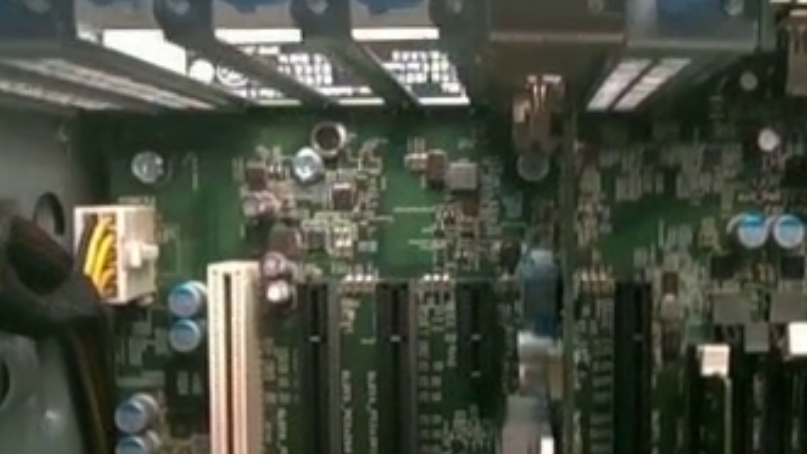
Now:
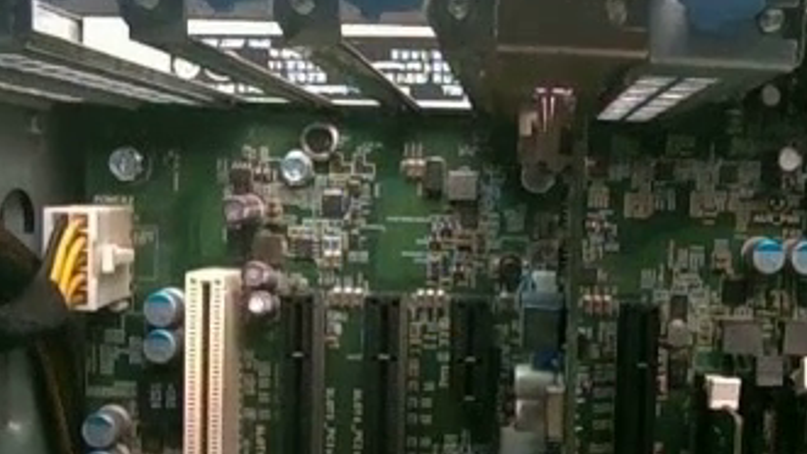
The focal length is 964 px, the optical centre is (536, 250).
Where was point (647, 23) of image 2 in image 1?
[623, 10]
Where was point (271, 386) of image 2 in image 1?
[290, 371]
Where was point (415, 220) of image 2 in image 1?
[420, 210]
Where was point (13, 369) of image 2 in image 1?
[49, 362]
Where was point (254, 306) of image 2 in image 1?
[272, 295]
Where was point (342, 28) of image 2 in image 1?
[351, 30]
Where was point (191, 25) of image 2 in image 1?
[217, 30]
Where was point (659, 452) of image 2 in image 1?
[656, 421]
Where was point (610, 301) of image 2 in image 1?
[606, 280]
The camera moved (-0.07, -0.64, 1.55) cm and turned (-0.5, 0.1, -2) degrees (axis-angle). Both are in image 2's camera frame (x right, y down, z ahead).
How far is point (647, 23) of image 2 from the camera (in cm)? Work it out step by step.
In image 1: (623, 10)
Lens distortion: small
Corrected for the turn = (623, 10) rotated by (0.5, -0.1, 2) degrees = (630, 4)
Disparity in y = 4 - 23 = -19 px
Pixels from centre = 4 - 250 = -246 px
Depth = (focal length · move down - pixels from centre · move ahead) / disparity = (964 · (-0.64) - (-246) · 1.55) / (-19) = (-616.96 - (-381.3)) / (-19) = -235.66 / (-19) = 12.4 cm
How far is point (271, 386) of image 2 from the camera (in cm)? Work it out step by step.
In image 1: (290, 371)
Lens distortion: small
Corrected for the turn = (290, 371) rotated by (0.5, -0.1, 2) degrees = (285, 354)
Disparity in y = 354 - 386 = -32 px
Pixels from centre = 354 - 250 = 104 px
Depth = (focal length · move down - pixels from centre · move ahead) / disparity = (964 · (-0.64) - 104 · 1.55) / (-32) = (-616.96 - 161.2) / (-32) = -778.16 / (-32) = 24.3 cm
